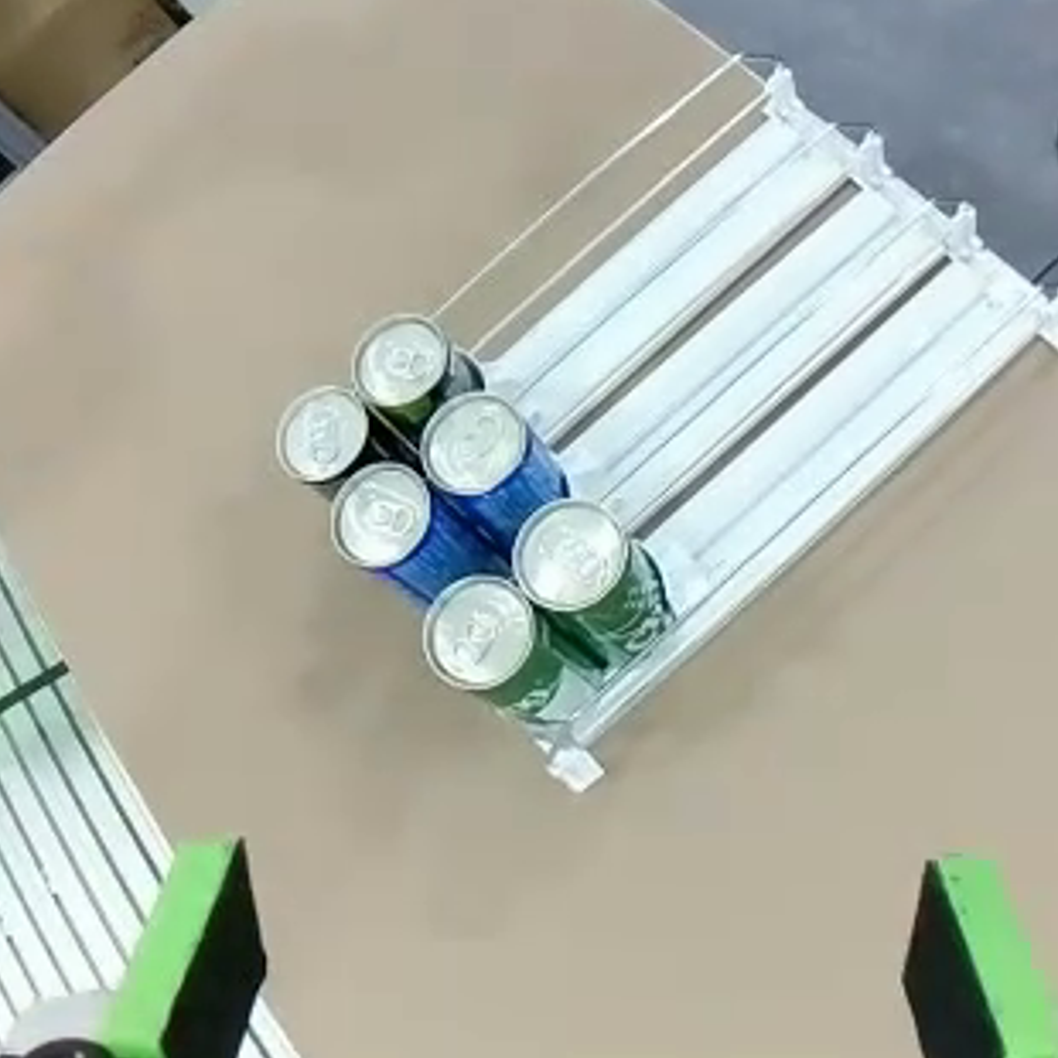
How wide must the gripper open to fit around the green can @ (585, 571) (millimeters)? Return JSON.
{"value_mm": 46}

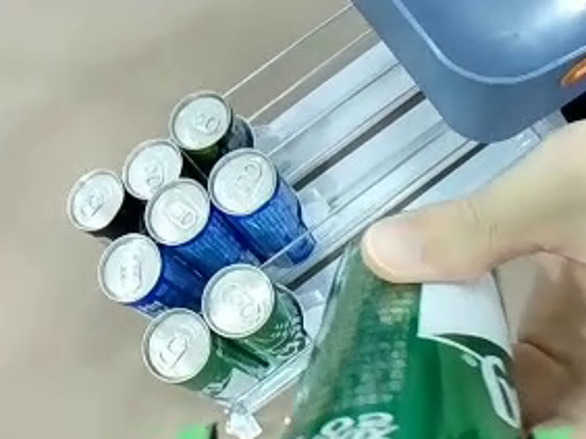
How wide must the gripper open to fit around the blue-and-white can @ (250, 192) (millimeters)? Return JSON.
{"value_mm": 49}

